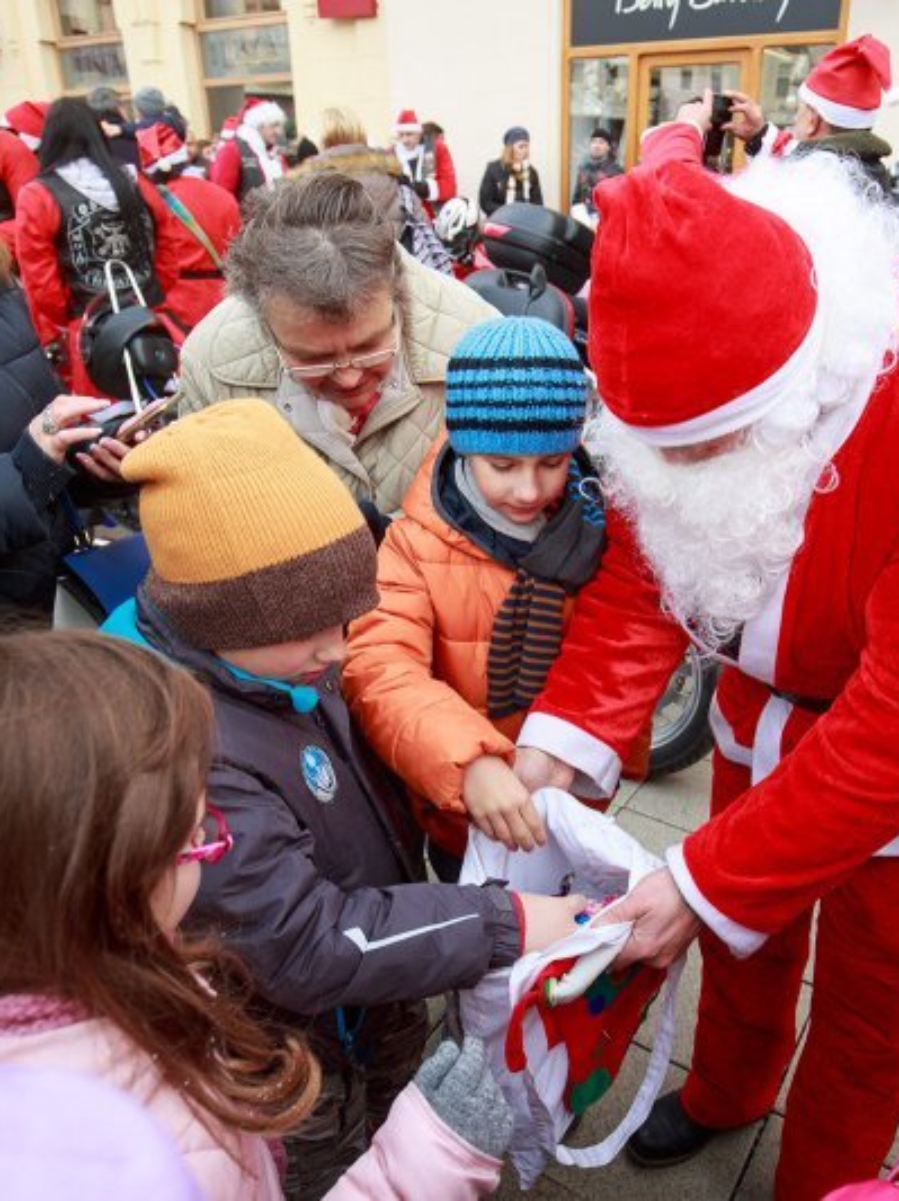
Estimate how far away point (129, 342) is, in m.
2.389
